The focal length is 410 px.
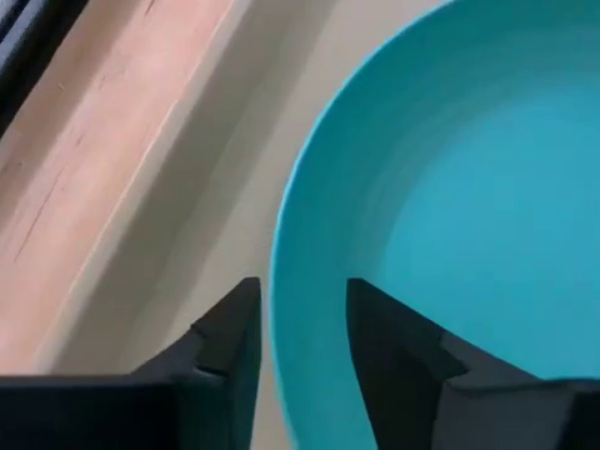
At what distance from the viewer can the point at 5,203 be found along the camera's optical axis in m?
0.178

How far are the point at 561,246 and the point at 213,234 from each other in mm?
143

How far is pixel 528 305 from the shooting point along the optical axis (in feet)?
0.534

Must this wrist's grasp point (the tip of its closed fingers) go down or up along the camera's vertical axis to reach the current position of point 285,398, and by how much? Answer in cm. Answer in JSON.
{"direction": "down", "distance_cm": 3.1}

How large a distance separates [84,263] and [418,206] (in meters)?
0.145

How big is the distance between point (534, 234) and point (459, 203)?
0.105 feet

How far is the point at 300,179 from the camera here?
5.40 inches

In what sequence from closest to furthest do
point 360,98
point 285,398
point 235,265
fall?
1. point 285,398
2. point 360,98
3. point 235,265

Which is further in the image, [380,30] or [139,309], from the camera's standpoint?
[380,30]

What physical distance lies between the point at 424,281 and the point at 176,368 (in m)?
0.125

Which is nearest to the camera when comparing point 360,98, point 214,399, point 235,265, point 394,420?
point 214,399

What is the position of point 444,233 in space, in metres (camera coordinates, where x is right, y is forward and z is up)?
(0.058, 0.168, -0.003)

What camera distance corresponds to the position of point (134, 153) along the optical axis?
183mm

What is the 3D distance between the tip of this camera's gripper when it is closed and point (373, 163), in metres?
0.072

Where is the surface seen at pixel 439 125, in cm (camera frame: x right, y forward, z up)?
(5.7, 17.1, 4.1)

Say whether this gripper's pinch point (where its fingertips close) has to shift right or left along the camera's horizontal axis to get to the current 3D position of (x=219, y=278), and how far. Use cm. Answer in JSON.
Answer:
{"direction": "left", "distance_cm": 3.8}

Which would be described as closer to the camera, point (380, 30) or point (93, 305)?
point (93, 305)

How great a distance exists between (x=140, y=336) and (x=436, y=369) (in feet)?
0.445

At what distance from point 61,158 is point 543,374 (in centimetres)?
22.4

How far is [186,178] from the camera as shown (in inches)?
7.03

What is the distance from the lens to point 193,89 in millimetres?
188

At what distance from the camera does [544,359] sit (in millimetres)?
158

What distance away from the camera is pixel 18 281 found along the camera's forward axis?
0.557 ft

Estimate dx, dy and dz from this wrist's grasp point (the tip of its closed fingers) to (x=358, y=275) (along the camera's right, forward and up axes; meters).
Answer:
(0.019, 0.049, 0.000)

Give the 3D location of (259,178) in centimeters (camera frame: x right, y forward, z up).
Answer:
(-1.8, 18.0, 2.1)

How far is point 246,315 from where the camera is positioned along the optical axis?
0.080 meters

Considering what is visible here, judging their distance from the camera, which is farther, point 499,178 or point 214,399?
point 499,178
